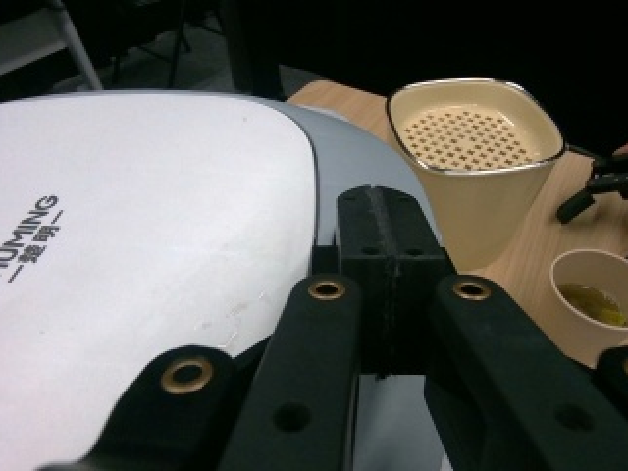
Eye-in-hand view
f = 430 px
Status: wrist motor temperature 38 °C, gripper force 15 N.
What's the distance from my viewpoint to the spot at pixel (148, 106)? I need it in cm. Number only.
17.3
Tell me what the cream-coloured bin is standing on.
The cream-coloured bin is standing on a wooden table.
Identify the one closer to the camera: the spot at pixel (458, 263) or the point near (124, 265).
point near (124, 265)
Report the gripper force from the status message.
15 N
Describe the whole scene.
A black gripper reaches over a large white surface with grey edging and dark printed lettering. To the right, a cream container with a perforated insert and a small cup holding some liquid sit on a wooden table. The background is dark, with part of another black device at the right edge.
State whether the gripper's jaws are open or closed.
Closed
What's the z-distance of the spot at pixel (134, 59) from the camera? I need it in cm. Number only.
213.6
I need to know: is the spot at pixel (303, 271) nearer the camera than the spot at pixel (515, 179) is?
yes
